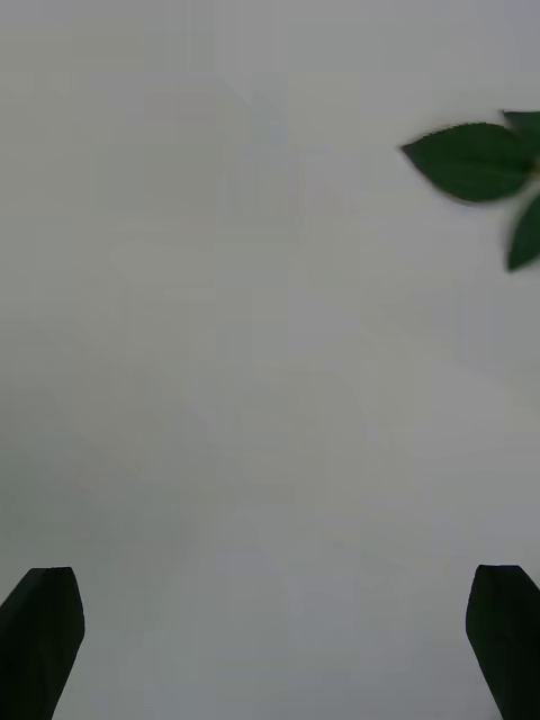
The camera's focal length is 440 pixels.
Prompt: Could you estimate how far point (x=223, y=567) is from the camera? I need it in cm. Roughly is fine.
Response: 27 centimetres

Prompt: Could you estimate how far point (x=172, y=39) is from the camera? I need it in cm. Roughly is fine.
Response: 29 centimetres

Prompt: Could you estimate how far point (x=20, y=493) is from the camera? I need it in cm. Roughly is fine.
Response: 29 centimetres

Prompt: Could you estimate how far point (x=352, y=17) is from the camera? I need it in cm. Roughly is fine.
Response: 28 centimetres

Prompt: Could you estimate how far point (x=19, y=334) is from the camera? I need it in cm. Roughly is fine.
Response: 29 centimetres

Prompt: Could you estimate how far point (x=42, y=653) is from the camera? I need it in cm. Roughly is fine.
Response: 8 centimetres

